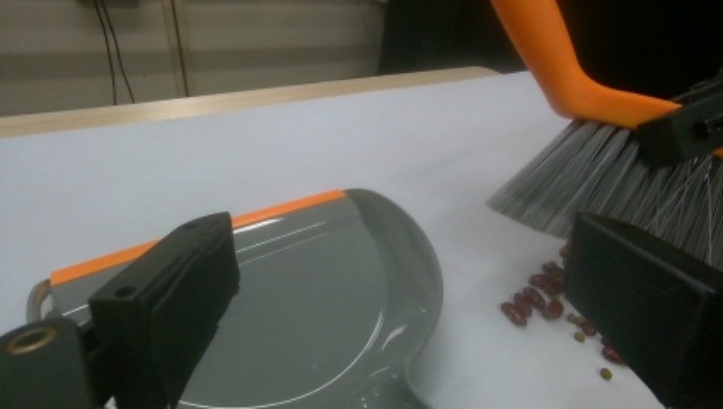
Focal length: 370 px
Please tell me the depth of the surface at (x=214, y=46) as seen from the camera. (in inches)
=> 52.2 inches
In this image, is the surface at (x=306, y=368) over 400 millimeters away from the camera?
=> no
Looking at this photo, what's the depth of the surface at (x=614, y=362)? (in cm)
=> 18.7 centimeters
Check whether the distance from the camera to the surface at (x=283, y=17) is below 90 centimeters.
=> no
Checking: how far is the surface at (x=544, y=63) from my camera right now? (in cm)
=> 17.2 centimeters
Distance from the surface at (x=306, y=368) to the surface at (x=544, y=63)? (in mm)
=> 178 millimeters
